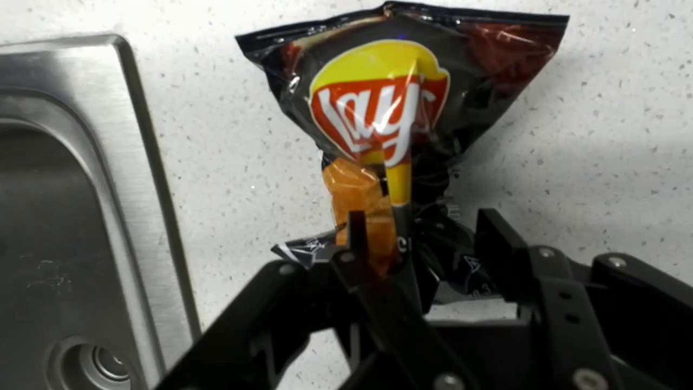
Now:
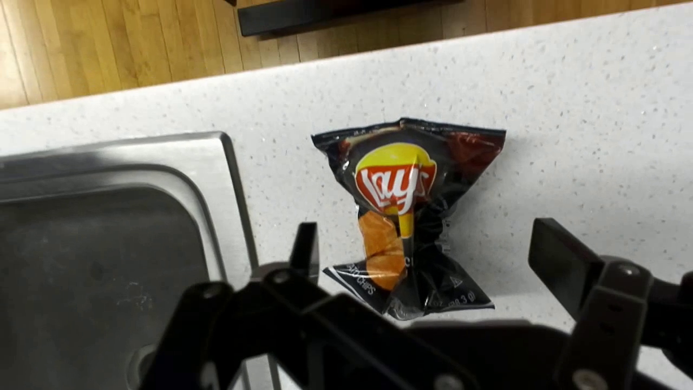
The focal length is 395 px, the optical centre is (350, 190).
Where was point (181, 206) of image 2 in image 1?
[64, 147]
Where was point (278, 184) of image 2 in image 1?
[203, 116]
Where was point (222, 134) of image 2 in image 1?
[117, 39]
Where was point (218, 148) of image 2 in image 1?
[112, 60]
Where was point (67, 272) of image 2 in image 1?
out of view
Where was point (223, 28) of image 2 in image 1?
out of view
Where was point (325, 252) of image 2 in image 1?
[274, 217]
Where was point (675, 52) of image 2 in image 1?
out of view
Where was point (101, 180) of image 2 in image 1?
out of view
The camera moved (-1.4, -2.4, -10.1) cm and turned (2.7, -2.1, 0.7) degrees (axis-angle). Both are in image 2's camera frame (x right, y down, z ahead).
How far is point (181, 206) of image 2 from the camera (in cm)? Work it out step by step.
In image 1: (64, 147)
Lens distortion: small
Without the rotation = (64, 147) rotated by (-2.7, 2.1, -0.7) degrees = (86, 170)
Disparity in x = 86 - 181 = -95 px
Pixels from centre = 86 - 350 = -264 px
Depth = (focal length * move right - pixels from centre * move ahead) / disparity = (395 * (-1.4) - (-264) * (-10.1)) / (-95) = (-553 - 2666.4) / (-95) = -3219.4 / (-95) = 33.9 cm
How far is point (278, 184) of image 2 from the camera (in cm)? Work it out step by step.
In image 1: (203, 116)
Lens distortion: small
Without the rotation = (203, 116) rotated by (-2.7, 2.1, -0.7) degrees = (220, 138)
Disparity in x = 220 - 278 = -58 px
Pixels from centre = 220 - 350 = -130 px
Depth = (focal length * move right - pixels from centre * move ahead) / disparity = (395 * (-1.4) - (-130) * (-10.1)) / (-58) = (-553 - 1313) / (-58) = -1866 / (-58) = 32.2 cm
